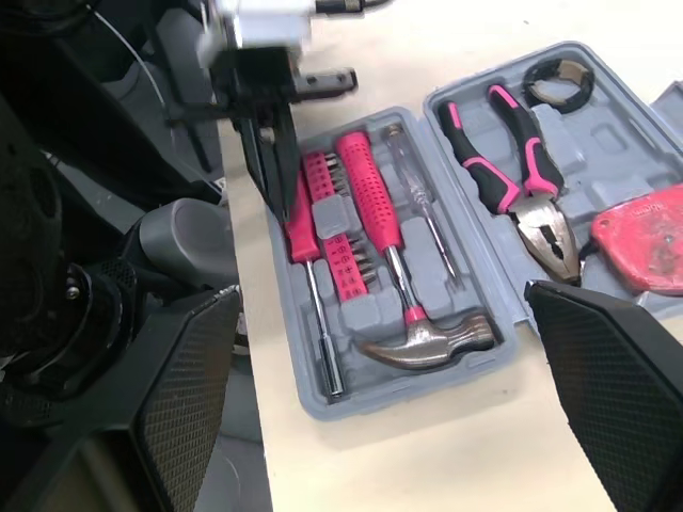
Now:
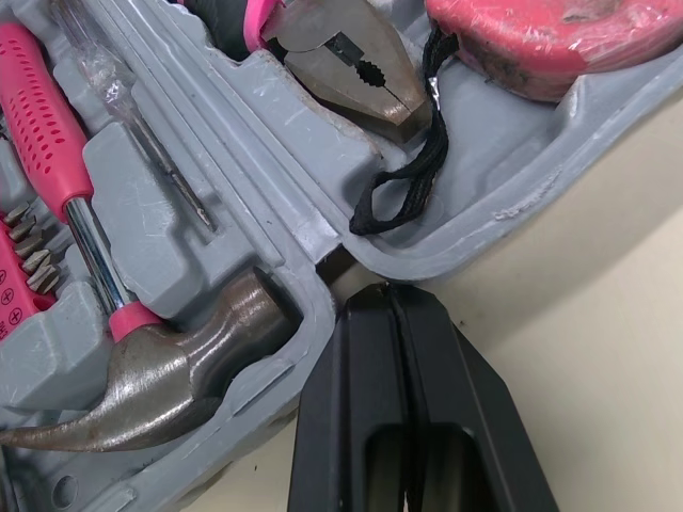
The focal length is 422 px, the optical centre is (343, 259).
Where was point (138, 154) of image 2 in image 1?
[431, 238]
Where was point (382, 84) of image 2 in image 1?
[561, 259]
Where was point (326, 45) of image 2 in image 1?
[539, 227]
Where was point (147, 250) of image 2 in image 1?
[432, 286]
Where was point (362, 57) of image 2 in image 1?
[555, 241]
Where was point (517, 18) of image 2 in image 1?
[628, 257]
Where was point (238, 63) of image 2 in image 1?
[493, 217]
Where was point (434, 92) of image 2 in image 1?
[582, 268]
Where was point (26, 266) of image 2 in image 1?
[359, 267]
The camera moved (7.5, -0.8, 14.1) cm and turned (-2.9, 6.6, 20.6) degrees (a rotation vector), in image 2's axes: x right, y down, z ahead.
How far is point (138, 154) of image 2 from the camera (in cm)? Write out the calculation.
Same point in image 1: (431, 238)
Lens distortion: small
With the camera's turn undone = (431, 238) rotated by (2.9, -6.6, -20.6) degrees = (366, 197)
Parallax in x = 366 - 138 = 228 px
Pixels from centre = 366 - 343 = 23 px
Depth = (focal length * move right - pixels from centre * move ahead) / parallax = (422 * 7.5 - 23 * 14.1) / 228 = (3165 - 324.3) / 228 = 2840.7 / 228 = 12.5 cm
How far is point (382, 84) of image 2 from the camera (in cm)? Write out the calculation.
Same point in image 1: (561, 259)
Lens distortion: small
With the camera's turn undone = (561, 259) rotated by (2.9, -6.6, -20.6) degrees = (488, 174)
Parallax in x = 488 - 382 = 106 px
Pixels from centre = 488 - 343 = 145 px
Depth = (focal length * move right - pixels from centre * move ahead) / parallax = (422 * 7.5 - 145 * 14.1) / 106 = (3165 - 2044.5) / 106 = 1120.5 / 106 = 10.6 cm
